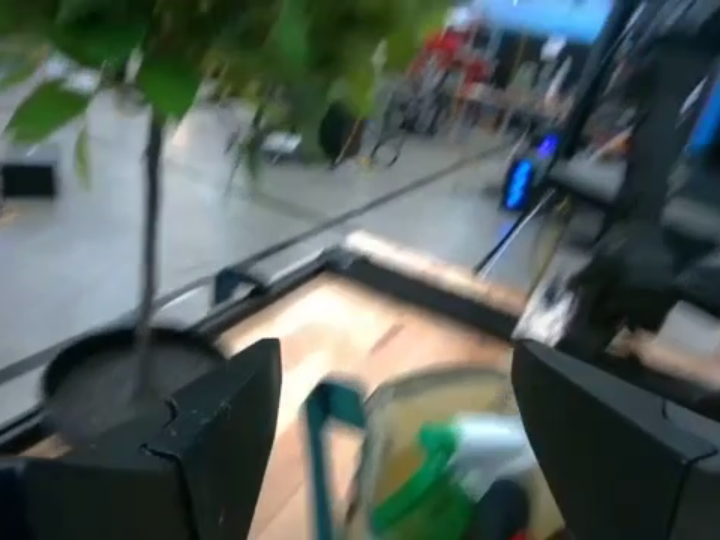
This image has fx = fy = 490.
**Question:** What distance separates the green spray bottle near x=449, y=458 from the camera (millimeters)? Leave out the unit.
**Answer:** 221

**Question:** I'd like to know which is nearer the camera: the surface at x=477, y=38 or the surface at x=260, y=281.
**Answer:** surface at x=260, y=281

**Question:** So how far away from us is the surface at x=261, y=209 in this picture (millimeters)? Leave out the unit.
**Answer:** 3348

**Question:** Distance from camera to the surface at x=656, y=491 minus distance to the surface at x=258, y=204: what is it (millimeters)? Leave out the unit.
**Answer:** -3334

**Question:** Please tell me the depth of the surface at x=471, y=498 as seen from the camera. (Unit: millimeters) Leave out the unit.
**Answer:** 233

